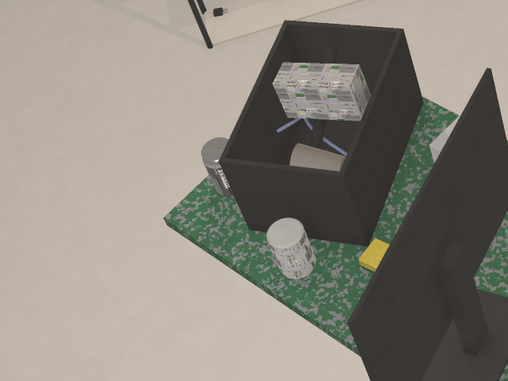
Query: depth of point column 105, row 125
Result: 14.7 feet
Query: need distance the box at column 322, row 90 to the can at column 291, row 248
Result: 1.0 feet
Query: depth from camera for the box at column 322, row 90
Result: 9.4 feet
